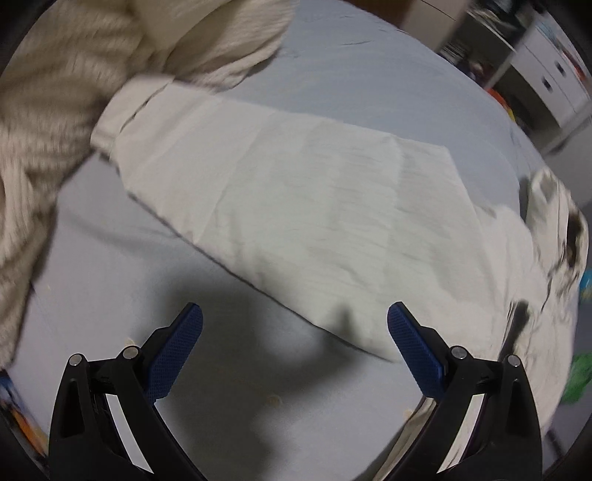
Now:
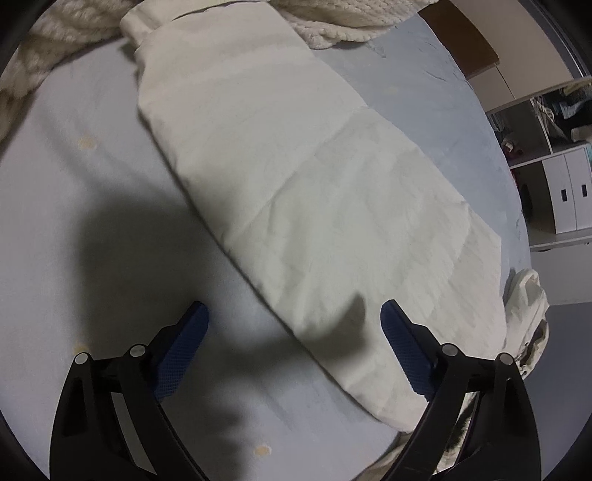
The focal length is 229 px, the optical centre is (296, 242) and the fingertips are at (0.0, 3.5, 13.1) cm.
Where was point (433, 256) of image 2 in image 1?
[365, 193]
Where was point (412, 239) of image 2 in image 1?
[336, 189]
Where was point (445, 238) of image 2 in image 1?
[373, 174]
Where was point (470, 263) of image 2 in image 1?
[415, 183]
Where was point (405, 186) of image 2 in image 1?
[318, 154]
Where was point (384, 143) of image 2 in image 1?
[290, 133]
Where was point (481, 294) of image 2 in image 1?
[443, 204]
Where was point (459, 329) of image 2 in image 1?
[431, 245]
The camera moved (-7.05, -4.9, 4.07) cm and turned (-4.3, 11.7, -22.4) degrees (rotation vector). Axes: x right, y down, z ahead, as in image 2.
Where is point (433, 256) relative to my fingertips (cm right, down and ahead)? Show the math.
Same point in image 1: (365, 193)
Lens distortion: too large to triangulate
Estimated depth ≈ 15.6 cm
Right of the camera ≈ 10.8 cm
Down from the camera ≈ 1.1 cm
Offset = (right, down, depth) - fingertips = (10.8, 1.1, 15.6) - (0.0, 3.5, 13.1) = (10.8, -2.4, 2.5) cm
Between the fingers? no
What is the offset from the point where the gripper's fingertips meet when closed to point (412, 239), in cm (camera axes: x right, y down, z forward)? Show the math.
Same point in image 1: (336, 189)
Lens distortion: too large to triangulate
Estimated depth ≈ 15.2 cm
Right of the camera ≈ 8.5 cm
Down from the camera ≈ -0.2 cm
Offset = (right, down, depth) - fingertips = (8.5, -0.2, 15.2) - (0.0, 3.5, 13.1) = (8.5, -3.7, 2.1) cm
Between the fingers? no
